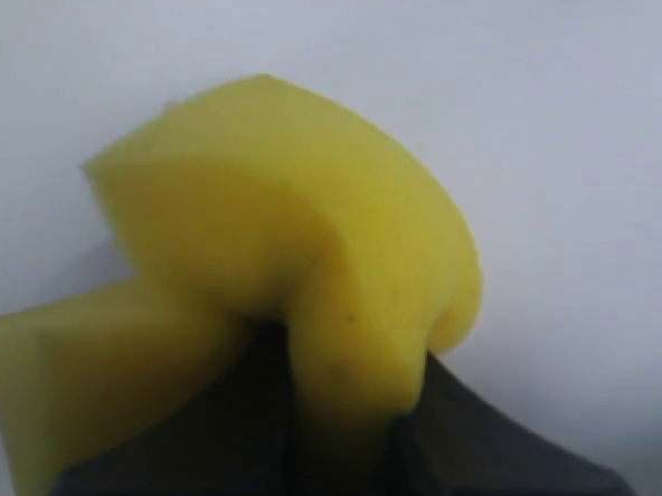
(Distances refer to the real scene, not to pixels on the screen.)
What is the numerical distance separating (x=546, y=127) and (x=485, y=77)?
20 millimetres

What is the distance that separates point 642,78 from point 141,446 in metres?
0.130

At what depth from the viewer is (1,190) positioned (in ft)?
0.574

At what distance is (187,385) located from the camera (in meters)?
0.118

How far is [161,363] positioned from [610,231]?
103 mm

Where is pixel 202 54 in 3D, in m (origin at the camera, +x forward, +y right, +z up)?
(0.162, -0.038, 0.058)

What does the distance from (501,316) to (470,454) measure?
66 mm

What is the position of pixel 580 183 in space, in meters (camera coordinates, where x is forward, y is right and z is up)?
(0.129, 0.058, 0.015)

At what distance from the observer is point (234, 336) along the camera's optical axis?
0.119 meters

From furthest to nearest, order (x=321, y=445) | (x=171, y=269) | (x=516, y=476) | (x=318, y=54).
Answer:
1. (x=318, y=54)
2. (x=171, y=269)
3. (x=321, y=445)
4. (x=516, y=476)

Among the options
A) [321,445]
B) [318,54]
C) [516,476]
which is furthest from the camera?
[318,54]

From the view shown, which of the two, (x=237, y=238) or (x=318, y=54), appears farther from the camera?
(x=318, y=54)

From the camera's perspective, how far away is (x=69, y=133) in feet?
0.562

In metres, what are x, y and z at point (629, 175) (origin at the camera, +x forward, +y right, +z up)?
(0.126, 0.068, 0.017)

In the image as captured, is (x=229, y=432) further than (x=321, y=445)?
No

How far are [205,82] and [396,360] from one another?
0.351 ft

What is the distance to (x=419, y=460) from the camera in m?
0.069

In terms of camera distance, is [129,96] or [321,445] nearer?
[321,445]

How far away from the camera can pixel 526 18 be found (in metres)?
0.138

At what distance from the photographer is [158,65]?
6.54 inches

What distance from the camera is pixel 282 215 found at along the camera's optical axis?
0.108m

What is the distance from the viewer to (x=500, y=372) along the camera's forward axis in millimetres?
128
